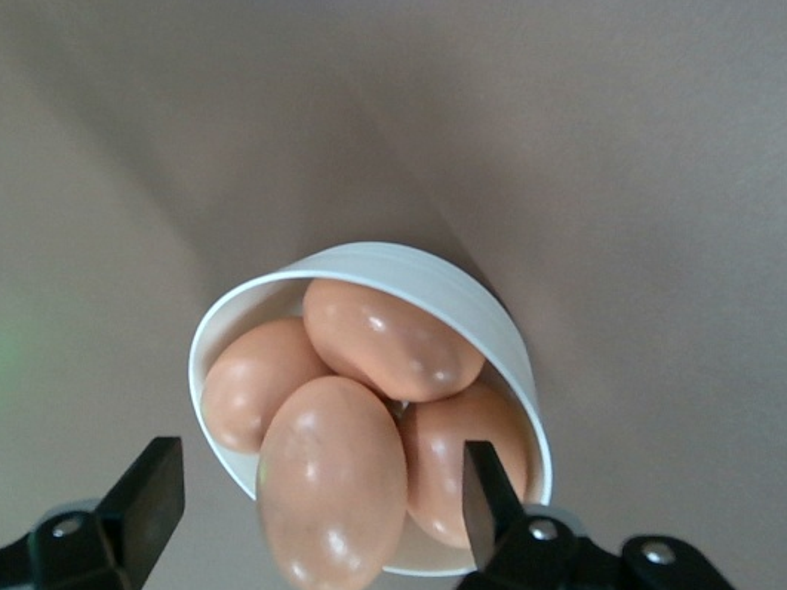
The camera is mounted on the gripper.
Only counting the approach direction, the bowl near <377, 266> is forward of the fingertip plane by 11 mm.
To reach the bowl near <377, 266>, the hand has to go right.
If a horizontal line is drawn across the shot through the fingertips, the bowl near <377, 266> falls above it.
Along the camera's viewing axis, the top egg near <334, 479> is 152 mm out.
